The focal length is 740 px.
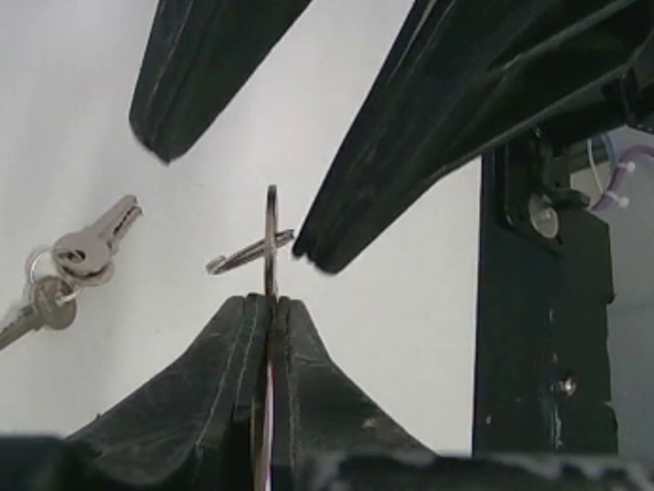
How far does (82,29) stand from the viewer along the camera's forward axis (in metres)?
0.29

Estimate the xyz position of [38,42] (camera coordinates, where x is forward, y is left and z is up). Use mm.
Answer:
(280, 112, 79)

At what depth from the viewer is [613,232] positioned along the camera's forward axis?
0.55 meters

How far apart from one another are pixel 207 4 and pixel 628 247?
0.50 m

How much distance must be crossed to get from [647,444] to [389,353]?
241mm

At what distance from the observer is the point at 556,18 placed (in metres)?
0.12

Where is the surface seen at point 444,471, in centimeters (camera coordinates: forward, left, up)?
(3.4, -0.5, -1.0)

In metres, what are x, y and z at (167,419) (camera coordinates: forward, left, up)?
(0.084, 0.018, -0.020)

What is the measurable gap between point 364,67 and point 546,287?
0.586 feet

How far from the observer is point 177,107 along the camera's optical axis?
0.12m

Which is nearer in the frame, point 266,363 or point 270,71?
point 266,363

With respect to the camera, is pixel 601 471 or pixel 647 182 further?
pixel 647 182

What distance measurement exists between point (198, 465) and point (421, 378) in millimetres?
318

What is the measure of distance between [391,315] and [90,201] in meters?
0.16

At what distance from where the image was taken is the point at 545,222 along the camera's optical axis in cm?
47.6

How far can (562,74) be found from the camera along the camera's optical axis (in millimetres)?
141

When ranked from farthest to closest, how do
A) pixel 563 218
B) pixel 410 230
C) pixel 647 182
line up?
pixel 647 182
pixel 563 218
pixel 410 230

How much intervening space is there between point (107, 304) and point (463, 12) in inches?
8.11

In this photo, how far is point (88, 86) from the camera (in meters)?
0.29

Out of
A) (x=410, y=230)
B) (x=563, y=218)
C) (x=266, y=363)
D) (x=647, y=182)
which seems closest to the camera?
(x=266, y=363)

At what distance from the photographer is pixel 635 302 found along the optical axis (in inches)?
21.27

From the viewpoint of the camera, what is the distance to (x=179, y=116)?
0.12 meters

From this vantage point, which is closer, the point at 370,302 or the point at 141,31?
the point at 141,31
